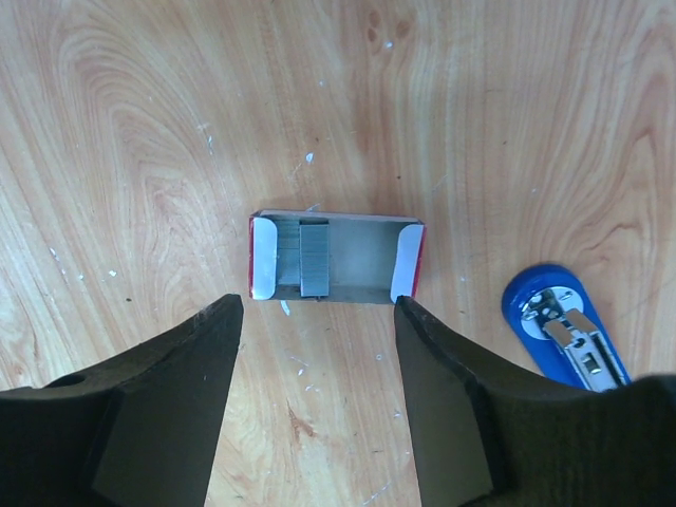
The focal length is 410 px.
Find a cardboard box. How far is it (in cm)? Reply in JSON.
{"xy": [341, 258], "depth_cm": 17.9}
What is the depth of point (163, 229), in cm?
17.6
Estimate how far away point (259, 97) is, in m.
0.158
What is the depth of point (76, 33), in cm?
14.7
